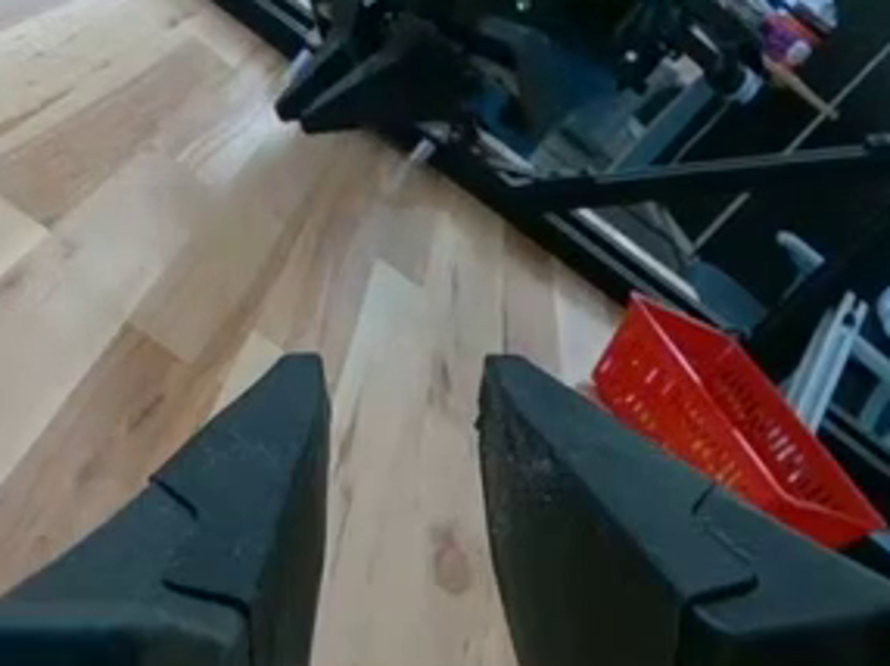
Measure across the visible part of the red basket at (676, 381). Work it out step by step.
Actual size: about 17.1 cm
Edges: (615, 338), (879, 514)
Size in pixels = sqrt((879 - 615)^2 + (514 - 338)^2) = 317 px
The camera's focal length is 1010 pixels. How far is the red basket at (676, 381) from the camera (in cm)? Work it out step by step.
Depth = focal length * actual size / size in pixels = 1010 * 17.1 / 317 = 54.5 cm
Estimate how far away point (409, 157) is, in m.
0.731
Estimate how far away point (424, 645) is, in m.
0.337
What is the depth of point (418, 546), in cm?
37.7
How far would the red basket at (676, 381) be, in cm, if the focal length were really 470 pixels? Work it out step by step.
Depth = focal length * actual size / size in pixels = 470 * 17.1 / 317 = 25.4 cm
